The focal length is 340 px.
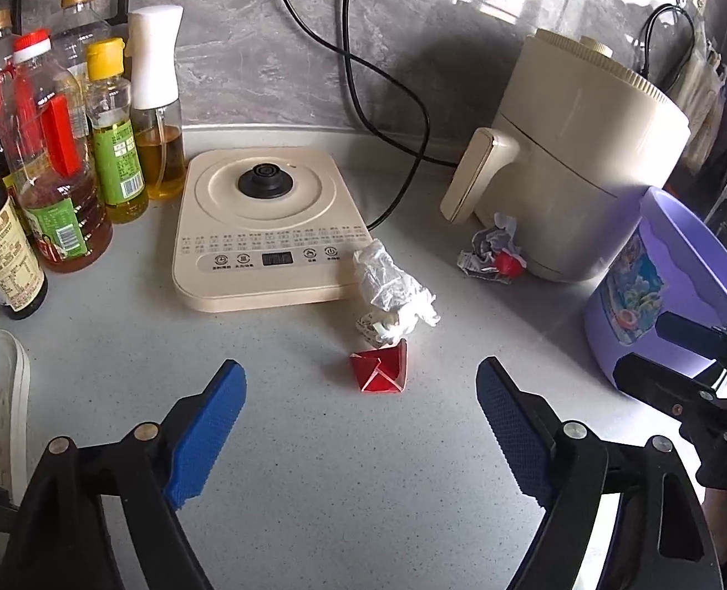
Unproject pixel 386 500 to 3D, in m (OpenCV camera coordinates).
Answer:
(0.015, 0.130, 0.187)

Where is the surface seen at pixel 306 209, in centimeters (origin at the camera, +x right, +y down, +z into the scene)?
(-5.3, -8.0, 30.8)

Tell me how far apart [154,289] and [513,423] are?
27.4cm

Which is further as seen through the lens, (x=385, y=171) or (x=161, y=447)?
(x=385, y=171)

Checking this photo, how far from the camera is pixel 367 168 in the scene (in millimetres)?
431

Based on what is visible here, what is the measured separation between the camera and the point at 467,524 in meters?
0.182

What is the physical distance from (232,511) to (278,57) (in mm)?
417

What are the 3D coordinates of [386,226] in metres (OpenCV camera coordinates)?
(0.025, -0.073, 0.363)

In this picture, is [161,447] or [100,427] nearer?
[161,447]

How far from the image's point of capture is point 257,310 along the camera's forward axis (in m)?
0.260

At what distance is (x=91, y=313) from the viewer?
0.215 metres

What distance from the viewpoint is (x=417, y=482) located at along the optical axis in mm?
198

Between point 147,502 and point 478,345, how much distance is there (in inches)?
10.83

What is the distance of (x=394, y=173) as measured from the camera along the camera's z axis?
44.3cm

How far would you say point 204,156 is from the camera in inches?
13.28

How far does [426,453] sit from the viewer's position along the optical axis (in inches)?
8.39

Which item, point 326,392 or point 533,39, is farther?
point 533,39

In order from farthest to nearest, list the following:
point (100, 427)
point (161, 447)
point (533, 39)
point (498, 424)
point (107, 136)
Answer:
1. point (533, 39)
2. point (107, 136)
3. point (100, 427)
4. point (498, 424)
5. point (161, 447)

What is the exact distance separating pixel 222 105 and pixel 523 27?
40.5cm

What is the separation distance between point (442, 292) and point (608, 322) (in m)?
0.175

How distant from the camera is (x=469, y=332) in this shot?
0.956ft

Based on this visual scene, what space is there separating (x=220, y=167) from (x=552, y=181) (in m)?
0.344

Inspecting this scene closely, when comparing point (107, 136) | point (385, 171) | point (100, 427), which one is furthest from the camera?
point (385, 171)
